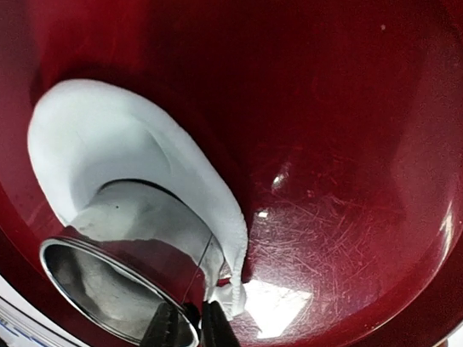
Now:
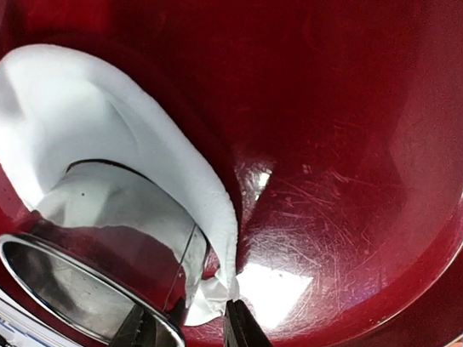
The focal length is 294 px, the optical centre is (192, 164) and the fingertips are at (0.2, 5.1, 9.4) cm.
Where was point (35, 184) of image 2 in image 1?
[69, 199]
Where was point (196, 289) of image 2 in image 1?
[214, 292]
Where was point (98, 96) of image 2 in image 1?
[138, 128]
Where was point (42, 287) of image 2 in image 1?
[75, 289]
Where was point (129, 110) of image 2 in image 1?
[166, 142]
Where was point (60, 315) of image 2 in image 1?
[89, 315]
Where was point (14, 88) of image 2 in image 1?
[62, 115]
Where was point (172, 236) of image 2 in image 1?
[196, 247]
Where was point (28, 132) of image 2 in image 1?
[69, 153]
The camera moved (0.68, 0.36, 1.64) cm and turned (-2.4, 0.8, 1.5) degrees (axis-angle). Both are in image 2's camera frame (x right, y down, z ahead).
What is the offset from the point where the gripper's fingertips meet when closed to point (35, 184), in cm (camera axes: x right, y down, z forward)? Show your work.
In image 1: (69, 199)
Lens distortion: too large to triangulate
Estimated depth ≈ 10.8 cm
Right of the camera ≈ -6.4 cm
Down from the camera ≈ 0.9 cm
Offset = (right, down, depth) − fingertips = (-6.4, 0.9, 10.8) − (0.2, 5.1, 9.4) = (-6.6, -4.2, 1.4) cm
Would closing now pinch that exact spot? no
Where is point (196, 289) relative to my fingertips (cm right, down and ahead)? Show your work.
In image 1: (214, 292)
Lens distortion: small
Without the rotation = (214, 292) rotated by (2.4, -0.8, -1.5) degrees = (213, 277)
Parallax in x = 213 − 196 = 17 px
Pixels from centre = 213 − 192 = 21 px
Depth = (focal length × move right − pixels from centre × move ahead) / parallax = (294 × 0.68 − 21 × 1.64) / 17 = (199.92 − 34.44) / 17 = 165.48 / 17 = 9.7 cm
Right of the camera ≈ 0.2 cm
Down from the camera ≈ 4.4 cm
Offset = (right, down, depth) − fingertips = (0.2, 4.4, 9.7) − (0.2, 5.1, 9.4) = (0.0, -0.7, 0.3) cm
Would closing now pinch that exact spot? maybe
